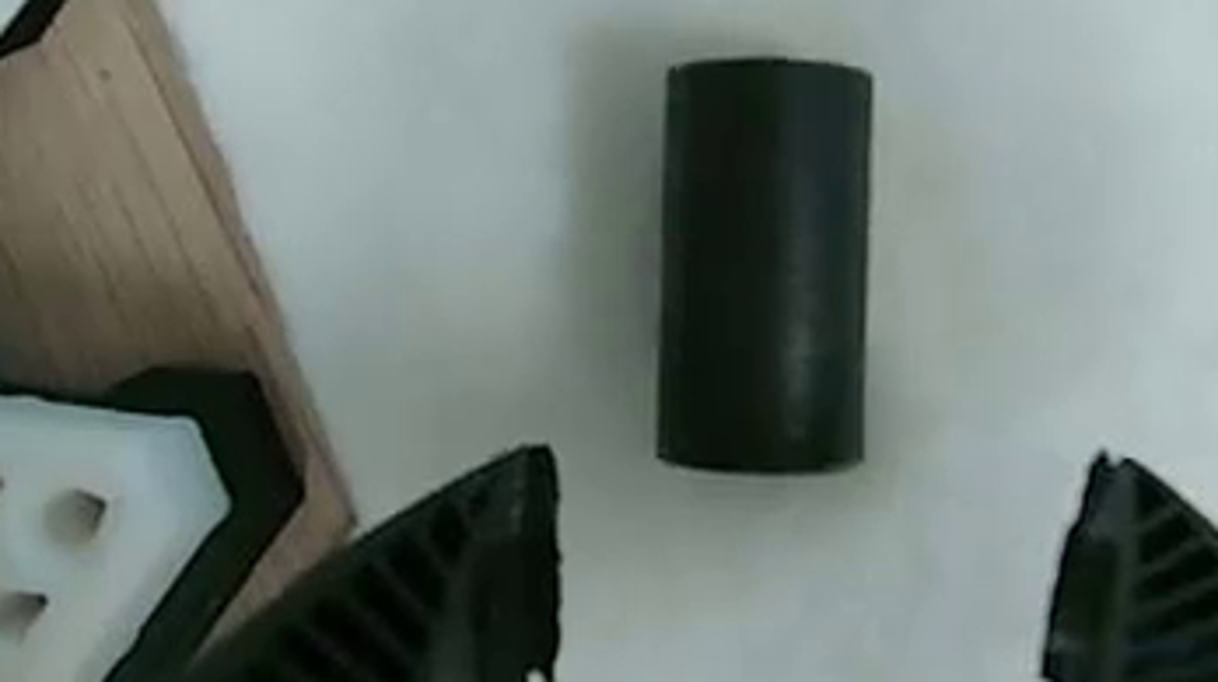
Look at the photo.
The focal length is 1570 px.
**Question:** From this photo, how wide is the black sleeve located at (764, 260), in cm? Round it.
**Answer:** ~2 cm

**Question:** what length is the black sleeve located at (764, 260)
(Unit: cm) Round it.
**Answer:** ~4 cm

